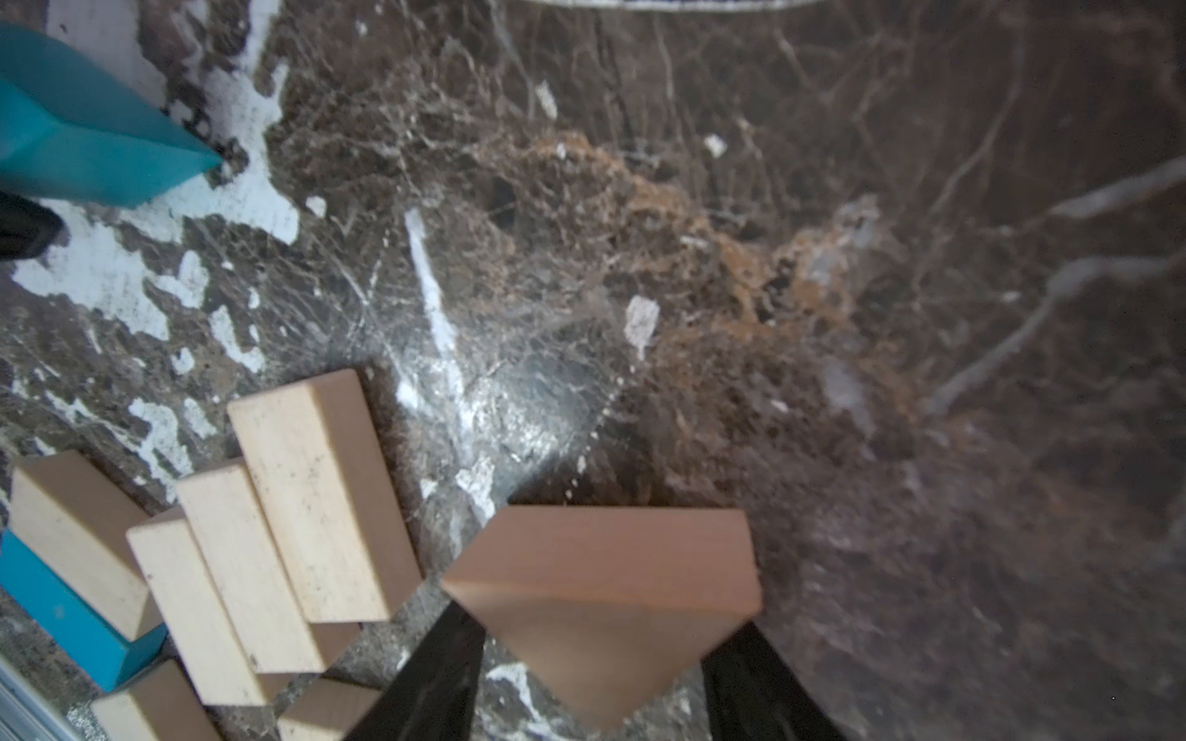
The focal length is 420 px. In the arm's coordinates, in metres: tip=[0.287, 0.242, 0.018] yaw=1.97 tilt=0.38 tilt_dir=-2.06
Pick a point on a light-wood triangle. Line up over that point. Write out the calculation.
Light-wood triangle: pixel (609, 577)
Spot straight below the gripper: (591, 609)
Error right in the image: about 0.008 m
Error up in the image: about 0.021 m
Image right, in the arm's axes = (cos(yaw), sin(yaw)) = (cos(1.97), sin(1.97)) = (-0.389, 0.921)
Image up, in the arm's axes = (-sin(yaw), cos(yaw)) = (-0.921, -0.389)
Move = error right * image right + error up * image up = 0.008 * (-0.389, 0.921) + 0.021 * (-0.921, -0.389) = (-0.022, -0.001) m
New position = tip + move = (0.287, 0.242) + (-0.022, -0.001) = (0.265, 0.241) m
Length of the move = sqrt((-0.022)^2 + (-0.001)^2) = 0.022 m
Lined up to begin with (within 0.02 m)? 0.022 >= 0.02, so no
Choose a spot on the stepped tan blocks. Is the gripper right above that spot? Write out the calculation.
Stepped tan blocks: pixel (315, 494)
Spot straight below the gripper: (591, 609)
Error right in the image: about -0.069 m
Error up in the image: about 0.021 m
Image right, in the arm's axes = (cos(yaw), sin(yaw)) = (cos(1.97), sin(1.97)) = (-0.389, 0.921)
Image up, in the arm's axes = (-sin(yaw), cos(yaw)) = (-0.921, -0.389)
Move = error right * image right + error up * image up = -0.069 * (-0.389, 0.921) + 0.021 * (-0.921, -0.389) = (0.008, -0.072) m
New position = tip + move = (0.287, 0.242) + (0.008, -0.072) = (0.295, 0.170) m
Length of the move = sqrt(0.008^2 + (-0.072)^2) = 0.072 m
Lined up (within 0.02 m)? 0.072 >= 0.02, so no
